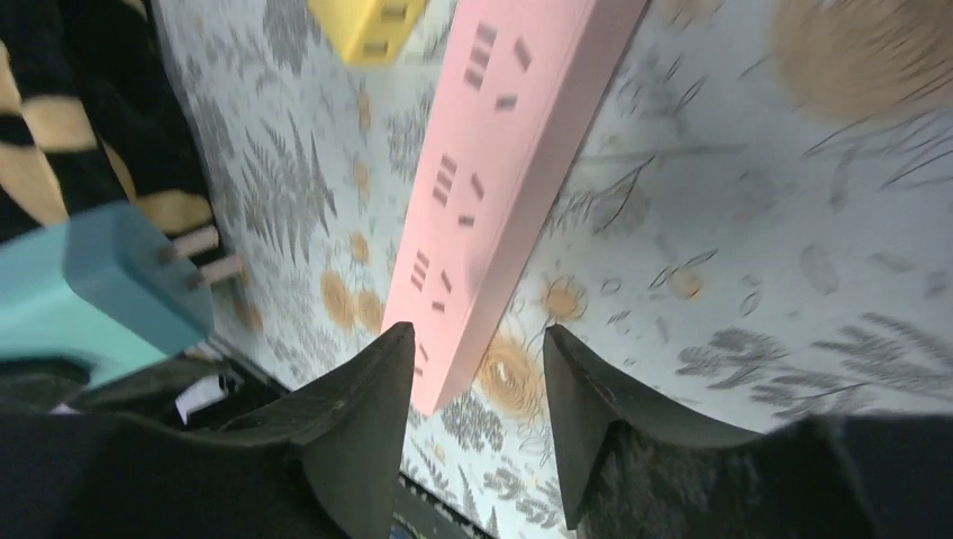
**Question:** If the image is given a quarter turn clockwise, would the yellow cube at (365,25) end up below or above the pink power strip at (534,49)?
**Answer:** Above.

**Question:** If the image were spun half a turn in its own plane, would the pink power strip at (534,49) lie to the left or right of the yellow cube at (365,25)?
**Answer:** Left.

